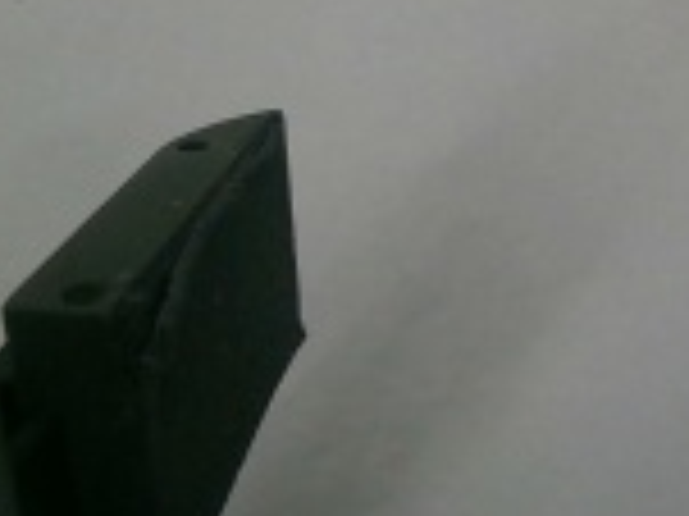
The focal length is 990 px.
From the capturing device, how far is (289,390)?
148mm

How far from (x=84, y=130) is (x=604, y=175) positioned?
0.082 meters

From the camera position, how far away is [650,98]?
0.166 meters

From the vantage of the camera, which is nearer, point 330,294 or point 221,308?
point 221,308

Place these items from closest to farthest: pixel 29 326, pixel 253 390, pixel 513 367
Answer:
pixel 29 326
pixel 253 390
pixel 513 367

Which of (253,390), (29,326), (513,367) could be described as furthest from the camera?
(513,367)

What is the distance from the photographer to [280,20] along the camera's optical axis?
0.543ft

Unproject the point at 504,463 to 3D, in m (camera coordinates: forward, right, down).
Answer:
(0.146, 0.024, 0.030)

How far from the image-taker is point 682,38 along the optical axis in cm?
17.1

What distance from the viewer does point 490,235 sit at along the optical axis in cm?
15.7

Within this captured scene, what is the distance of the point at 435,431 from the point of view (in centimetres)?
14.7

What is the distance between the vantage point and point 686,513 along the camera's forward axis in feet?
0.476

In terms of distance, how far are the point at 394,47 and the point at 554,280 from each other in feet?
0.155

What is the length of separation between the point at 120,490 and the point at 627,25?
0.425 ft

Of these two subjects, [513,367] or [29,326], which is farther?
[513,367]

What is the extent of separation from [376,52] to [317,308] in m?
0.045

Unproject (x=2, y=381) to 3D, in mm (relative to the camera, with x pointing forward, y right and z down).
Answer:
(77, -23, 8)

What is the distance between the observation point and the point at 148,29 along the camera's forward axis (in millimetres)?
163

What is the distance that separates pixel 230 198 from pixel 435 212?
0.246ft

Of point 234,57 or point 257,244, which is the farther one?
point 234,57

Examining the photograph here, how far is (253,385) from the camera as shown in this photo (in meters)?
0.093

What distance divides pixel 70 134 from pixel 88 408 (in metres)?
0.091

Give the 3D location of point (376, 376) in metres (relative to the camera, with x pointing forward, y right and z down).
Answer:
(0.149, 0.005, 0.017)
